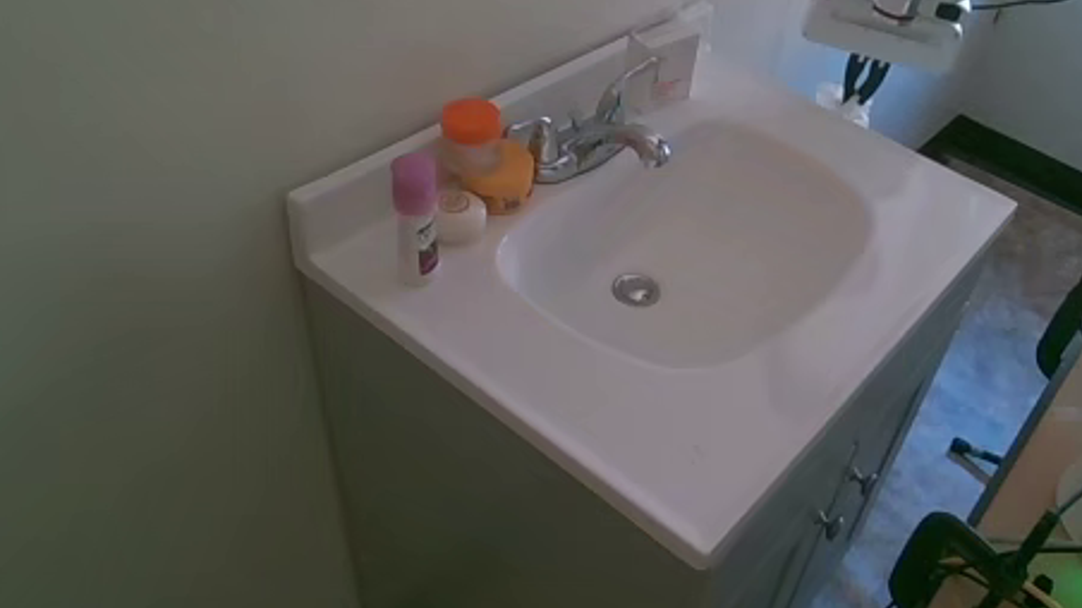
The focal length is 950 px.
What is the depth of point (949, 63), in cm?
118.4
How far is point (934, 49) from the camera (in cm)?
117.6
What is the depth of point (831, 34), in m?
1.182
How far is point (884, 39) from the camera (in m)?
1.177
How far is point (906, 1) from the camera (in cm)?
111.4
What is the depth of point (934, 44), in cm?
117.2
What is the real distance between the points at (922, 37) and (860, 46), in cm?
7.6
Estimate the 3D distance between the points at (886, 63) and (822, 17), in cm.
10.6
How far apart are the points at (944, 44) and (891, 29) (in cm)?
6.8
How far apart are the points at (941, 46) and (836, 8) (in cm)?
14.0
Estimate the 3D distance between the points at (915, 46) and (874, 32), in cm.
5.5
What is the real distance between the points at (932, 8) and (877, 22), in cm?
7.0
